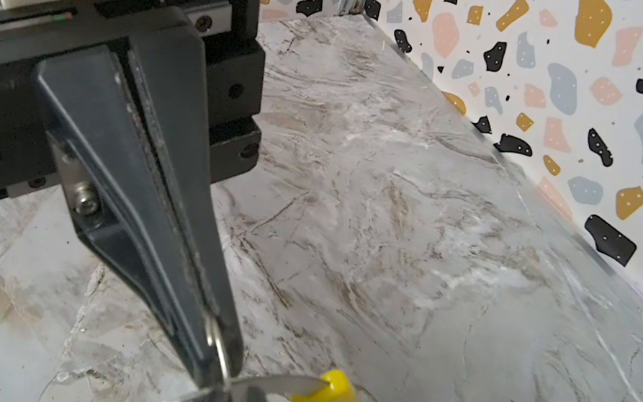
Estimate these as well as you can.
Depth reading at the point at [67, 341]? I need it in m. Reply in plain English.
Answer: The depth is 0.370 m.
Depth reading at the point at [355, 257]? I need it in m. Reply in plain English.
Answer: The depth is 0.518 m.
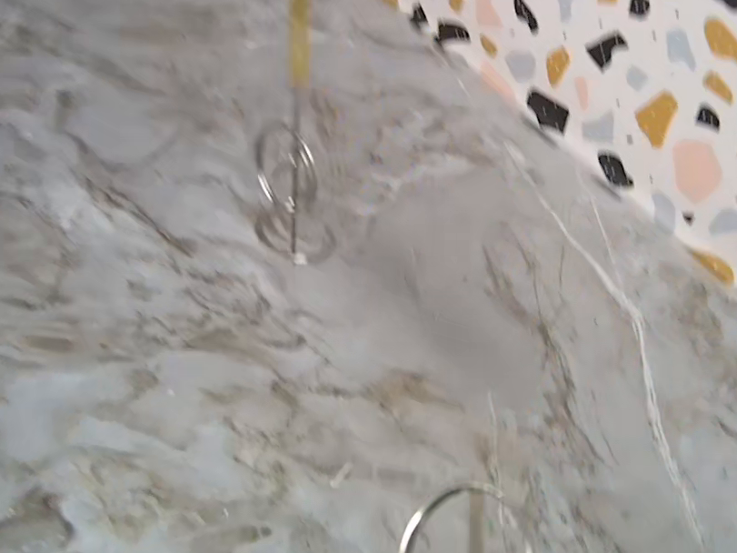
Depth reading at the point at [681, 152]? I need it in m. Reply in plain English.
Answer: The depth is 0.570 m.
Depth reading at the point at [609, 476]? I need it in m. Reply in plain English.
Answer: The depth is 0.411 m.
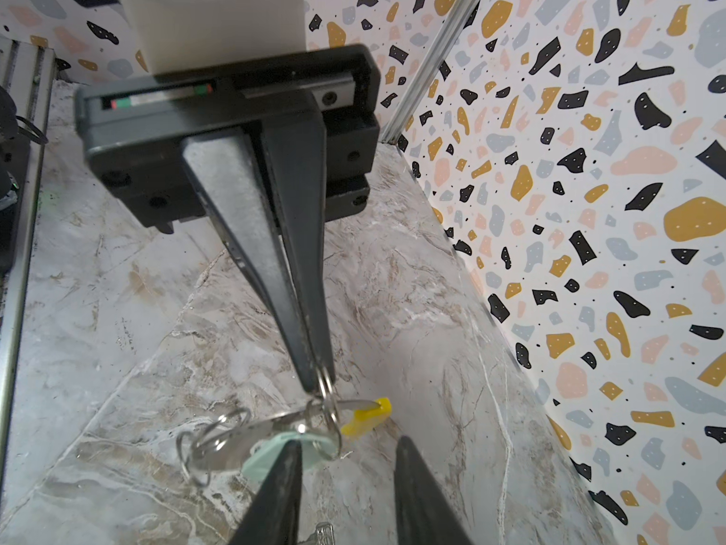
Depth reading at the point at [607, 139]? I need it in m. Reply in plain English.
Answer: The depth is 0.531 m.
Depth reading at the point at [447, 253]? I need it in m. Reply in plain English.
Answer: The depth is 0.730 m.
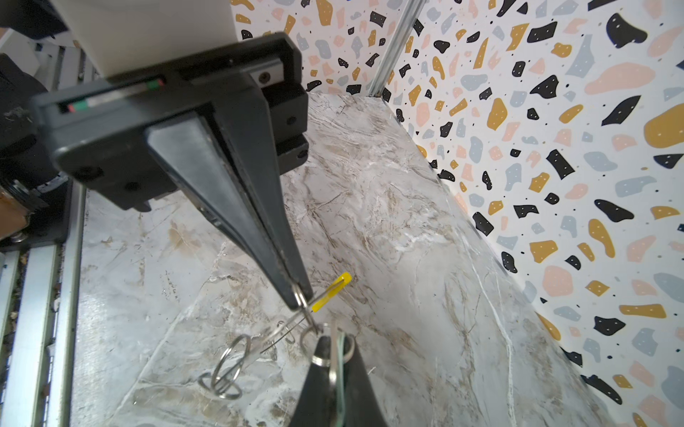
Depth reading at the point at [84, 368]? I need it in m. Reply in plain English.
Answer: The depth is 0.245 m.
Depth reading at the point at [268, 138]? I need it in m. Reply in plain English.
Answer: The depth is 0.095 m.
